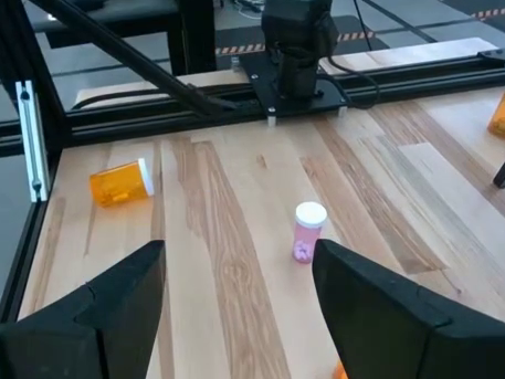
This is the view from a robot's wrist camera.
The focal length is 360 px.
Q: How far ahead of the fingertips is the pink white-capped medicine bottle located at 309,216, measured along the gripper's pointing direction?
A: roughly 18.8 centimetres
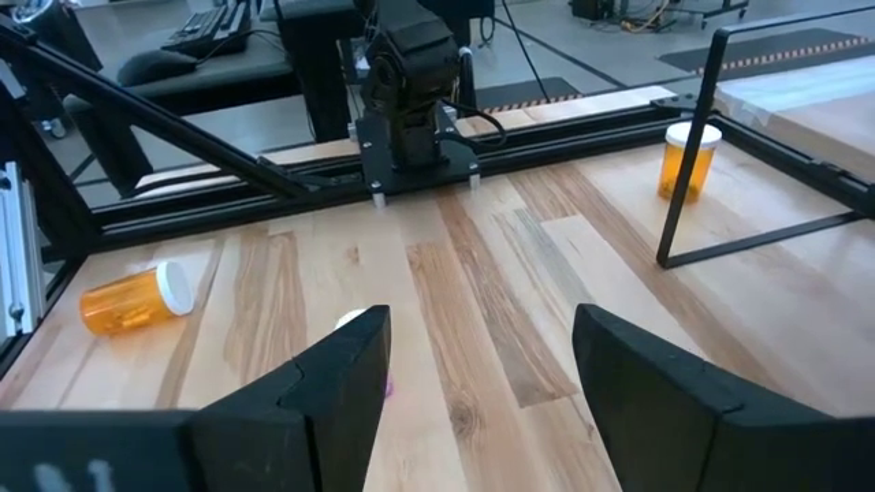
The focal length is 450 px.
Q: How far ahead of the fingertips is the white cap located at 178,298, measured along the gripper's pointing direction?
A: roughly 22.4 centimetres
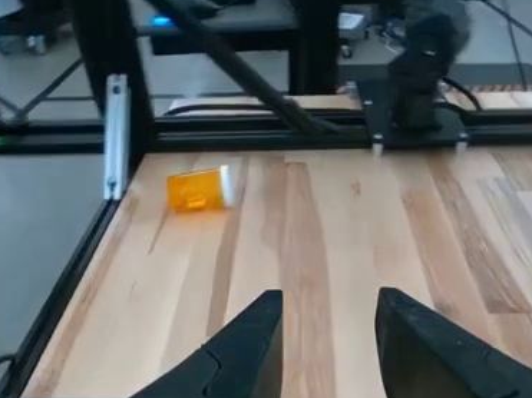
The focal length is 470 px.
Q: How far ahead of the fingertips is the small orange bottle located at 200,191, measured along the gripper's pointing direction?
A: roughly 39.0 centimetres
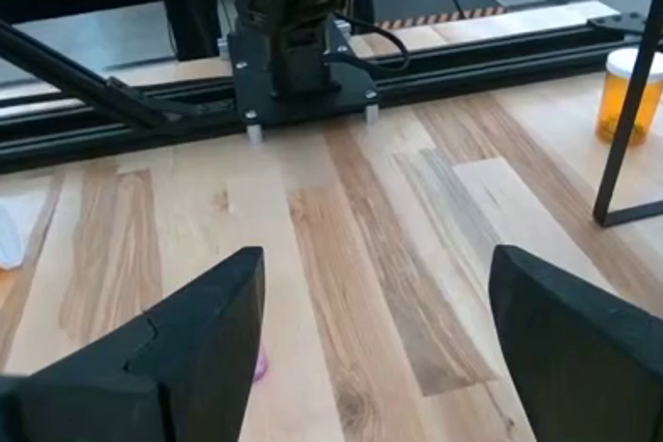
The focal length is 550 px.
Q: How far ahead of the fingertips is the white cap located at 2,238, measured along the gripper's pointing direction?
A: roughly 22.6 centimetres
